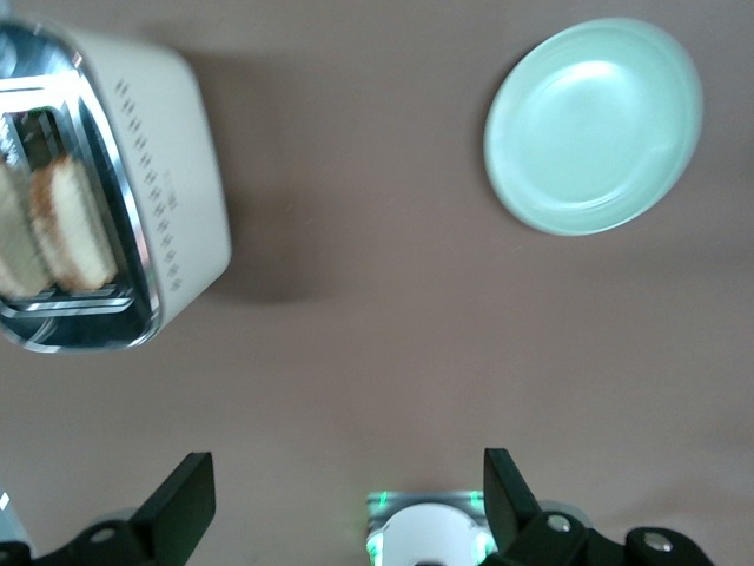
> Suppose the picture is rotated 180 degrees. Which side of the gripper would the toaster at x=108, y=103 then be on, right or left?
Right
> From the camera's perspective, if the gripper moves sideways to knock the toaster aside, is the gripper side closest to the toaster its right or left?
Left
